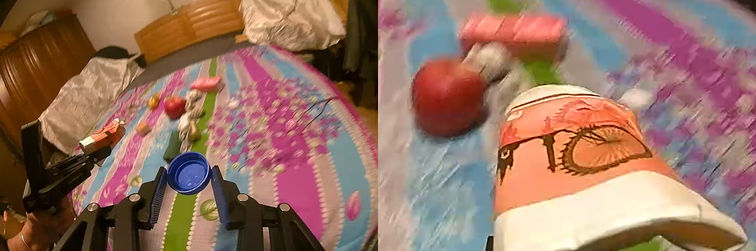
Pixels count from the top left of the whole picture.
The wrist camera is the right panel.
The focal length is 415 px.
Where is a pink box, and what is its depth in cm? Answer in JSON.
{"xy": [513, 34], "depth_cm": 50.0}
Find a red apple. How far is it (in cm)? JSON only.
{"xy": [449, 97], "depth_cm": 37.9}
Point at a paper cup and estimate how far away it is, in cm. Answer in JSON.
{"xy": [574, 170], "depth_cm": 9.1}
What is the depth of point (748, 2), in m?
1.325
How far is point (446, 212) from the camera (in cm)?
32.0
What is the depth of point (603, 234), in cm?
7.0
